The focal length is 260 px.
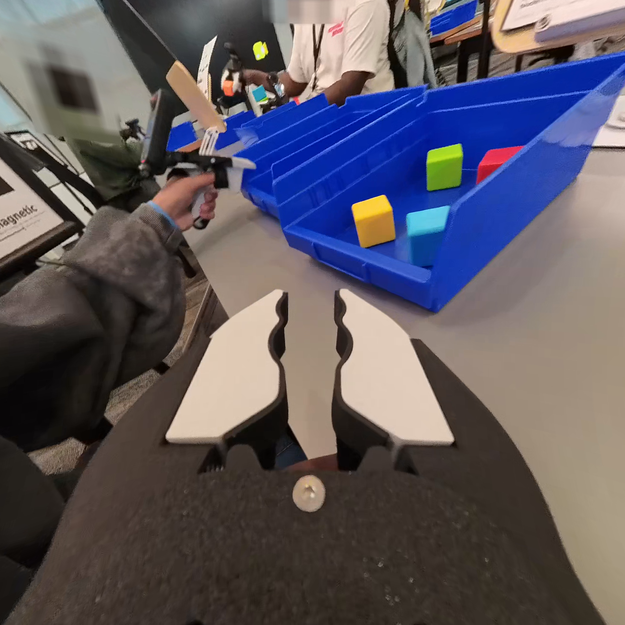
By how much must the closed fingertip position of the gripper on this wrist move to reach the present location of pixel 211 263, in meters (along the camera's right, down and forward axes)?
(-0.169, -0.073, 0.296)

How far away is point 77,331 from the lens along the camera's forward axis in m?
0.288

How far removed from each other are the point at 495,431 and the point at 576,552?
0.116 m

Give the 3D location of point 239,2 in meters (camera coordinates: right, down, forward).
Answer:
(-0.809, -3.432, 2.903)

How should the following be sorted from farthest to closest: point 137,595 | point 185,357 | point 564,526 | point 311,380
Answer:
point 311,380 → point 564,526 → point 185,357 → point 137,595

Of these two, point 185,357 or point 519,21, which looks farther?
point 519,21

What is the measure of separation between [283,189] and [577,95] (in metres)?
0.314

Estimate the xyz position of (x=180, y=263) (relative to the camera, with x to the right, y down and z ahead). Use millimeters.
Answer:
(-215, -80, 426)

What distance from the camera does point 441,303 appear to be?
0.715ft

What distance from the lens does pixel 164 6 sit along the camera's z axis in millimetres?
2655

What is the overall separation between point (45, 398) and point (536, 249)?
522mm

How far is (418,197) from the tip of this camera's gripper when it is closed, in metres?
0.314

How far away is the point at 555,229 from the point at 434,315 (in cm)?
15.5

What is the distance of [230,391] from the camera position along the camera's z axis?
74mm

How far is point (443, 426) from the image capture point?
0.215ft

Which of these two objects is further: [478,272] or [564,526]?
[478,272]

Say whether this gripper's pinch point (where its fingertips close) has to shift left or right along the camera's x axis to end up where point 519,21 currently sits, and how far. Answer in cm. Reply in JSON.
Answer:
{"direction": "right", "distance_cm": 24.5}

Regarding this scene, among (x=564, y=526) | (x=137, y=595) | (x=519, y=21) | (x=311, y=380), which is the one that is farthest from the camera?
(x=519, y=21)

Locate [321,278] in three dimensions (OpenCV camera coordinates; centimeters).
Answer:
(1.1, -4.1, 31.4)

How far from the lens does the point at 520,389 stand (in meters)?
0.167

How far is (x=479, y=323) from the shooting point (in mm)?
208

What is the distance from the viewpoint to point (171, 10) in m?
2.691

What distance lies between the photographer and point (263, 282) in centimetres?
34.9

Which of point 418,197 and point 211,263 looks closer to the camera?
point 418,197

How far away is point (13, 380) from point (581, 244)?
53.8 centimetres

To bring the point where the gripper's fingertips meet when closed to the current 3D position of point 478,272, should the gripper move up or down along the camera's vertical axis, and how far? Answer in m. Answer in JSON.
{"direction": "up", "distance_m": 0.027}

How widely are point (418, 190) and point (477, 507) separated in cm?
41.7
